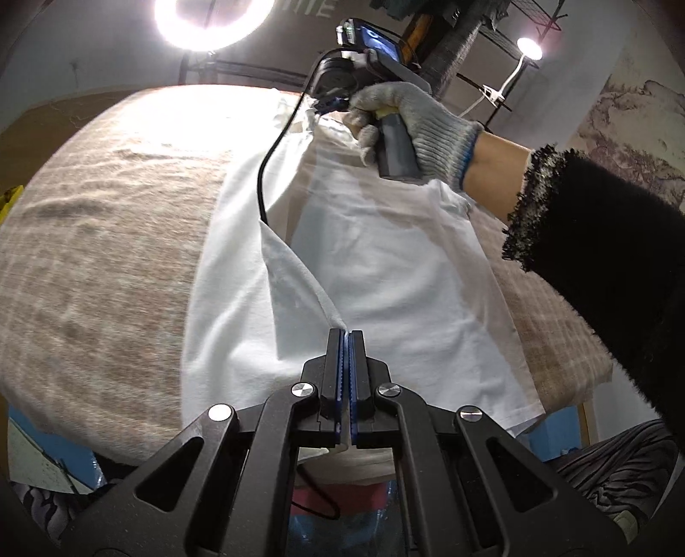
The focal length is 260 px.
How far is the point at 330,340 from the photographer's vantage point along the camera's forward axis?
0.108m

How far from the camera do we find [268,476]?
4.3cm

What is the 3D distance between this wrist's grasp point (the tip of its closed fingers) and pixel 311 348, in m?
0.030

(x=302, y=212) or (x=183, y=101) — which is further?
(x=183, y=101)

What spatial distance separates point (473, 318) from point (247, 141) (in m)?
0.333

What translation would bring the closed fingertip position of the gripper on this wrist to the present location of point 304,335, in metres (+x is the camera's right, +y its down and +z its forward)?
(-0.023, 0.004, 0.025)

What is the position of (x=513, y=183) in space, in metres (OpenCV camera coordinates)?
(0.120, -0.062, 0.151)

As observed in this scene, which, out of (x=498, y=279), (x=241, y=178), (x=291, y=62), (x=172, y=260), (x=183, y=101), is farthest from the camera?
(x=291, y=62)

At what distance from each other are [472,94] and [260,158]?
1.725 metres

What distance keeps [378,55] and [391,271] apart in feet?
0.636

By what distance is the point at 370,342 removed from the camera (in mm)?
181

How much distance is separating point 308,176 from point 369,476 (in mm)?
285

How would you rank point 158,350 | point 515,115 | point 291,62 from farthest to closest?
point 515,115
point 291,62
point 158,350

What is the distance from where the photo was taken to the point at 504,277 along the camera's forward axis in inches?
11.78

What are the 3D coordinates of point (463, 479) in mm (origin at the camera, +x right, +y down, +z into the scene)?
(32, 55, 47)

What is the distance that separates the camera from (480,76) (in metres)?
1.164

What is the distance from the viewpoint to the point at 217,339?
0.481ft

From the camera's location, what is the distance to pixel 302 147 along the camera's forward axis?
295mm

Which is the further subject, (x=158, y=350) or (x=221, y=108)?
(x=221, y=108)

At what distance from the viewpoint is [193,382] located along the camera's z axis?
0.125 meters

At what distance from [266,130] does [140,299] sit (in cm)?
28.7

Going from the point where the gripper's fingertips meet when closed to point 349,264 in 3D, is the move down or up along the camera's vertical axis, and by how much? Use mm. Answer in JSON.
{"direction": "up", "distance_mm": 41}

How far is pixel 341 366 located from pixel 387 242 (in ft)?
0.583

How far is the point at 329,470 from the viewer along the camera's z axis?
121mm

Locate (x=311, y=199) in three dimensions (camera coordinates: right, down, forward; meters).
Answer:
(-0.032, -0.072, 0.259)

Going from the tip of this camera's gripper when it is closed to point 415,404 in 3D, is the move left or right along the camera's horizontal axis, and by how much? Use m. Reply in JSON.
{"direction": "right", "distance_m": 0.022}

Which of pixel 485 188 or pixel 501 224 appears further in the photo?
pixel 501 224
